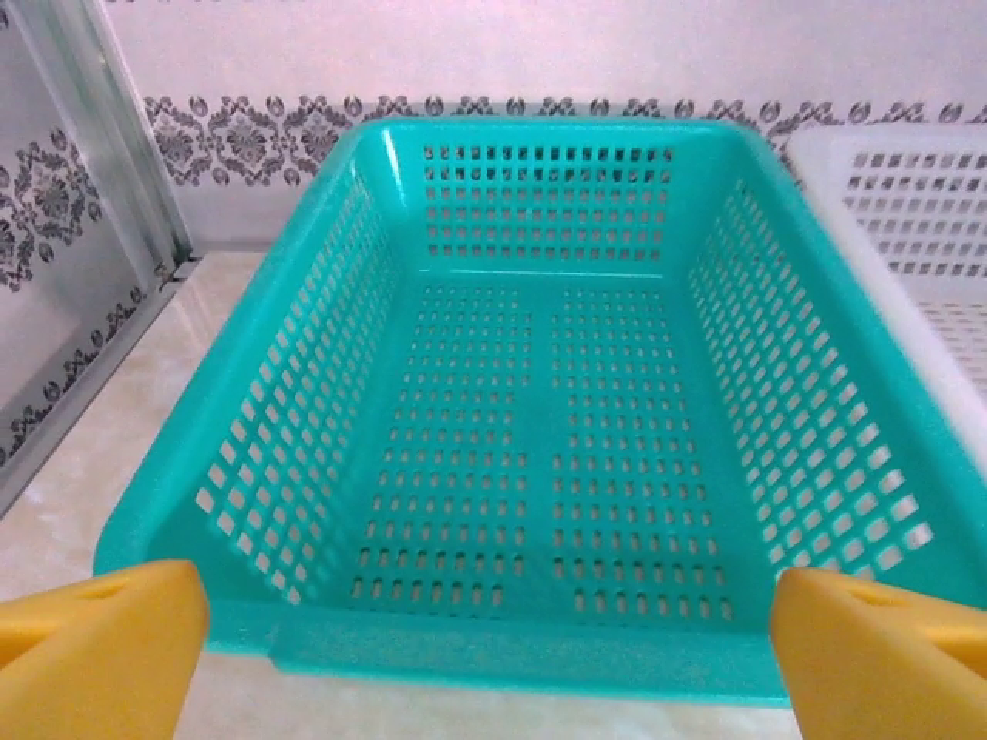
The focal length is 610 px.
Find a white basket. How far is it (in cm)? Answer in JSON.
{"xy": [896, 193], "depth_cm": 38.6}
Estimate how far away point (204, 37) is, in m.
0.422
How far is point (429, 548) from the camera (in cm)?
28.1
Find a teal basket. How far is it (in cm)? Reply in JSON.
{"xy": [549, 381], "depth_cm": 36.1}
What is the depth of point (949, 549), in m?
0.176
